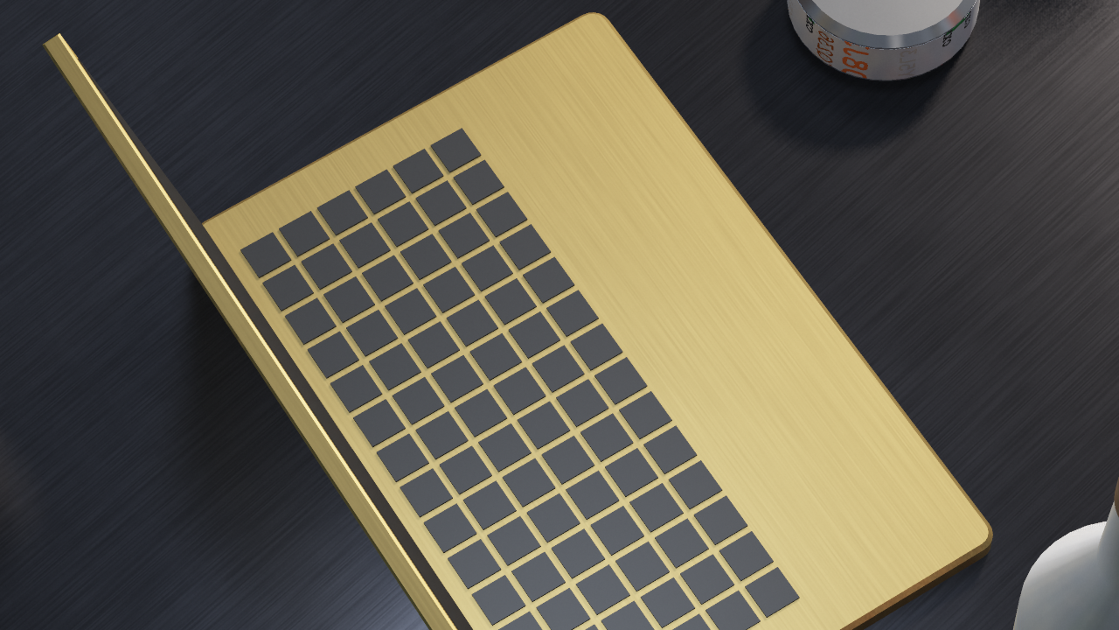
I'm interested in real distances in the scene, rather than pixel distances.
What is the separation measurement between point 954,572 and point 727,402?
11.8 centimetres

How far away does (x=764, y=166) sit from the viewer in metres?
1.559

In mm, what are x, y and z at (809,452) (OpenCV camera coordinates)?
(103, 57, 1481)

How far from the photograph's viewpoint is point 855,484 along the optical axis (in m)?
1.474

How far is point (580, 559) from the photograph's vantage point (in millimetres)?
1461

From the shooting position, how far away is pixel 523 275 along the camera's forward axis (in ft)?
4.997

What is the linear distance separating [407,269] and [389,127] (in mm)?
71

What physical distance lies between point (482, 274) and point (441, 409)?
0.215 feet

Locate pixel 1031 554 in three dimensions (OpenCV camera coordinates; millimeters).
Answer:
(193, 98, 1470)

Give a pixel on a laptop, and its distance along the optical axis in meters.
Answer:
[569,363], 1.503 meters

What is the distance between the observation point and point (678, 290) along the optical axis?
1.519 metres

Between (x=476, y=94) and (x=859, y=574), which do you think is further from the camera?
(x=476, y=94)

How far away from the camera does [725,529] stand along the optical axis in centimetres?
146.5

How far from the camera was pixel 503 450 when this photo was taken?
1.485 metres

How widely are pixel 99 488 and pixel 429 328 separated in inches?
6.04

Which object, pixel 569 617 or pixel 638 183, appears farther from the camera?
pixel 638 183

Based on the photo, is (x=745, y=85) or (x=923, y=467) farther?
(x=745, y=85)

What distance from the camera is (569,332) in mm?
1510
